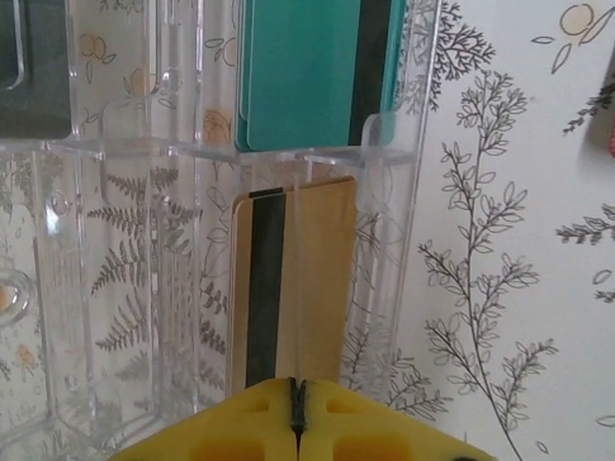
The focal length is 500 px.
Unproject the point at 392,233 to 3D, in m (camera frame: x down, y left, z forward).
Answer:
(0.001, -0.028, 0.165)

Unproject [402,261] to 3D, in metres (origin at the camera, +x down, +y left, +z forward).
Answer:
(0.010, -0.031, 0.165)

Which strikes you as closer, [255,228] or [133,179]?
[255,228]

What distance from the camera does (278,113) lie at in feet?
0.41

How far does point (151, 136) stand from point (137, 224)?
0.143 feet

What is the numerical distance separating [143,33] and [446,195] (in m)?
0.14

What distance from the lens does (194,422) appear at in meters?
0.07

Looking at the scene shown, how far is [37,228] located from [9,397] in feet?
0.48

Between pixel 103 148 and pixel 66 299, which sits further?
pixel 66 299

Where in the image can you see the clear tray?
(43, 340)

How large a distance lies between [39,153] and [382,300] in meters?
0.20

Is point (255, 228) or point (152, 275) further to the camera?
point (152, 275)

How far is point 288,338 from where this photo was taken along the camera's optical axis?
0.15m

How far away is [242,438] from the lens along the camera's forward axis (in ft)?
0.23

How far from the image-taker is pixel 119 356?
0.26m

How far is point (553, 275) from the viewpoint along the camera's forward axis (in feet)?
0.47

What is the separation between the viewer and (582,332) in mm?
142

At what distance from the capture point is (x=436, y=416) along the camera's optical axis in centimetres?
17.1
